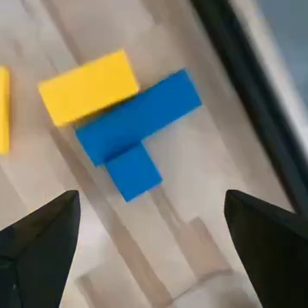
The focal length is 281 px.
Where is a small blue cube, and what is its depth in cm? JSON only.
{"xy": [132, 173], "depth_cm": 19.0}
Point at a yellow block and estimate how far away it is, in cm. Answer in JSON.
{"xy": [88, 86], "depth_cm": 18.3}
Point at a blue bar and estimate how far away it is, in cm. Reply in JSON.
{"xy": [141, 114], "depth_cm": 19.9}
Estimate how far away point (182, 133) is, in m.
0.220
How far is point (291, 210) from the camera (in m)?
0.232
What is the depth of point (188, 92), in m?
0.201
